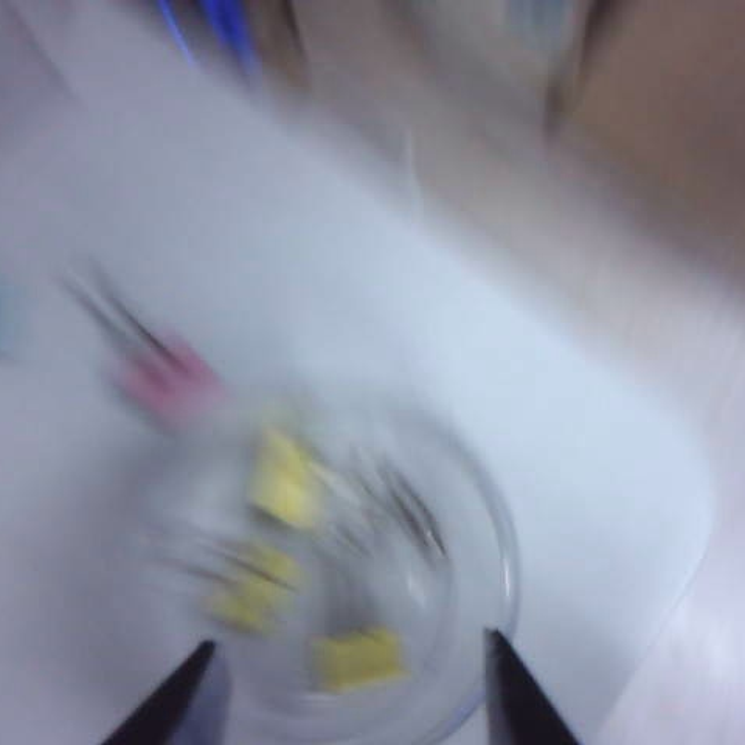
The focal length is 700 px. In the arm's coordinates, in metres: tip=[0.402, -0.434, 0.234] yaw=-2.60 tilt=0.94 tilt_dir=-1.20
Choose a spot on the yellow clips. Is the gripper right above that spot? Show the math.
Yellow clips: pixel (357, 660)
Going straight down, the gripper lands at: (285, 673)
Offset right in the image: about 0.023 m
Offset up in the image: about 0.005 m
Image right, in the arm's axes = (cos(yaw), sin(yaw)) = (cos(-2.60), sin(-2.60)) = (-0.857, -0.516)
Image up, in the arm's axes = (-sin(yaw), cos(yaw)) = (0.516, -0.857)
Move = offset right * image right + offset up * image up = 0.023 * (-0.857, -0.516) + 0.005 * (0.516, -0.857) = (-0.017, -0.016) m
Goal = tip + move = (0.402, -0.434) + (-0.017, -0.016) = (0.385, -0.450) m
Distance to move = sqrt((-0.017)^2 + (-0.016)^2) = 0.023 m
Lined up (within 0.02 m)? 0.023 >= 0.02, so no
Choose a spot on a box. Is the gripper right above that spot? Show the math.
Box: pixel (458, 514)
Going straight down, the gripper lands at: (285, 673)
Offset right in the image: about 0.058 m
Offset up in the image: about 0.056 m
Image right, in the arm's axes = (cos(yaw), sin(yaw)) = (cos(-2.60), sin(-2.60)) = (-0.857, -0.516)
Image up, in the arm's axes = (-sin(yaw), cos(yaw)) = (0.516, -0.857)
Move = offset right * image right + offset up * image up = 0.058 * (-0.857, -0.516) + 0.056 * (0.516, -0.857) = (-0.021, -0.078) m
Goal = tip + move = (0.402, -0.434) + (-0.021, -0.078) = (0.381, -0.512) m
Distance to move = sqrt((-0.021)^2 + (-0.078)^2) = 0.081 m
Lined up (within 0.02 m)? 0.081 >= 0.02, so no
